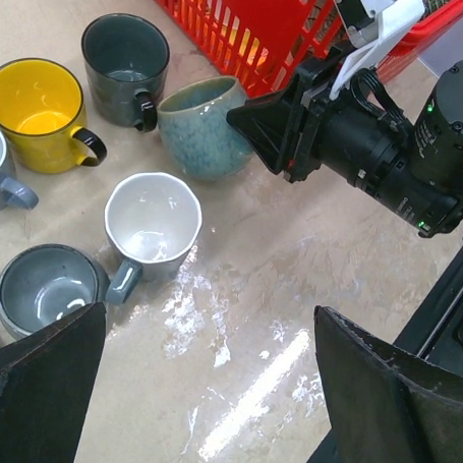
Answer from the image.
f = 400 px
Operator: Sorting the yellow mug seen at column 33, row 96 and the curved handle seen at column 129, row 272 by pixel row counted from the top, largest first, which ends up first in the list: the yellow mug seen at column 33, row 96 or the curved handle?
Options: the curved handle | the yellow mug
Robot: the curved handle
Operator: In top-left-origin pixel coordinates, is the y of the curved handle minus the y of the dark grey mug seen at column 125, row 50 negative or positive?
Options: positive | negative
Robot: positive
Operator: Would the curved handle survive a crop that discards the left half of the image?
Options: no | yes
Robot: no
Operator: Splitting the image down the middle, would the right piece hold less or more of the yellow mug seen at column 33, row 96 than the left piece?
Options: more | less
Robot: less
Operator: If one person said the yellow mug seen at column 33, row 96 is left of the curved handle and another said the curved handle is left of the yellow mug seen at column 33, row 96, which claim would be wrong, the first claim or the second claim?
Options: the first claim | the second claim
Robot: the second claim
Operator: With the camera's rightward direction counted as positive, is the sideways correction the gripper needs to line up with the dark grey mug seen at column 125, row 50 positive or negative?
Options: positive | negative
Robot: negative
